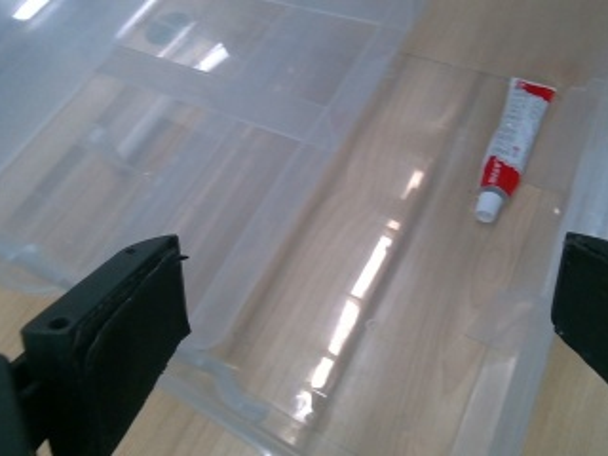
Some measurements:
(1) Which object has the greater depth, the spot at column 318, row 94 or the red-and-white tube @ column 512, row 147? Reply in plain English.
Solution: The spot at column 318, row 94 lies farther out.
